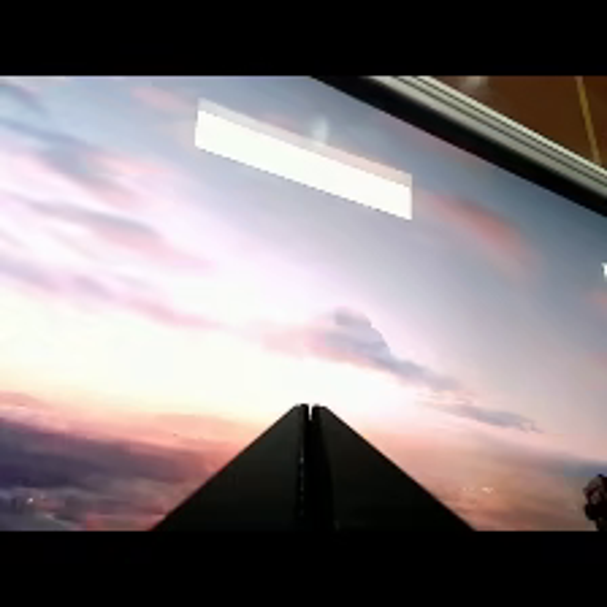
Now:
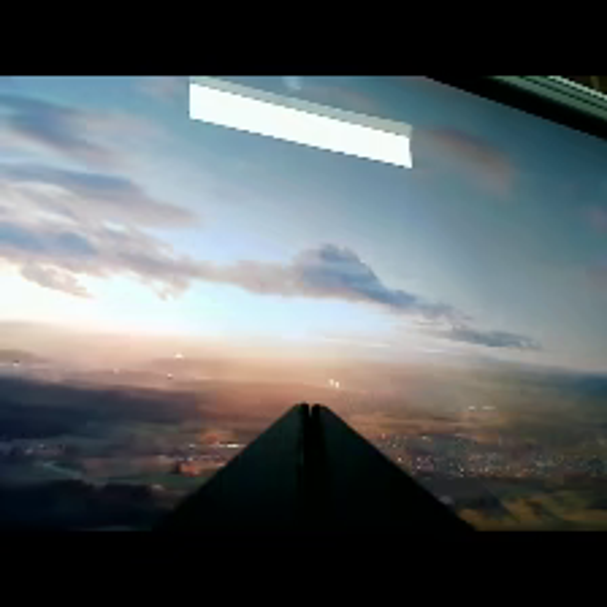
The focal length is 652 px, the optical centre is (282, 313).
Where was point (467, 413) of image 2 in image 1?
[467, 493]
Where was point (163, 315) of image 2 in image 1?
[174, 369]
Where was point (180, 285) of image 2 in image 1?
[190, 341]
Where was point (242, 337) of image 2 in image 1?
[251, 397]
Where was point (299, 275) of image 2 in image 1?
[311, 337]
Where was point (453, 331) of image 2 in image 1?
[458, 407]
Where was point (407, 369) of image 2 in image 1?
[411, 443]
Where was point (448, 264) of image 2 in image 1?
[457, 338]
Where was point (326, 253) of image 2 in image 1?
[340, 317]
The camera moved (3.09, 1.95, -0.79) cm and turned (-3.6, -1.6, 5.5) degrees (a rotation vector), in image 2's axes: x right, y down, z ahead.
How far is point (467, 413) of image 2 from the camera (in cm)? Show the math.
In image 1: (467, 493)
Lens distortion: small
With the camera's turn undone = (467, 493) rotated by (3.6, 1.6, -5.5) degrees = (498, 432)
Shift in x = 498 - 467 = 31 px
Pixels from centre = 498 - 282 = 216 px
Depth = (focal length * move right - pixels from centre * move ahead) / shift = (652 * 3.09 - 216 * (-0.79)) / 31 = (2014.68 - (-170.64)) / 31 = 2185.32 / 31 = 70.5 cm
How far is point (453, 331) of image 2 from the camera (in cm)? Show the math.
In image 1: (458, 407)
Lens distortion: small
With the camera's turn undone = (458, 407) rotated by (3.6, 1.6, -5.5) degrees = (483, 348)
Shift in x = 483 - 453 = 30 px
Pixels from centre = 483 - 282 = 201 px
Depth = (focal length * move right - pixels from centre * move ahead) / shift = (652 * 3.09 - 201 * (-0.79)) / 30 = (2014.68 - (-158.79)) / 30 = 2173.47 / 30 = 72.4 cm
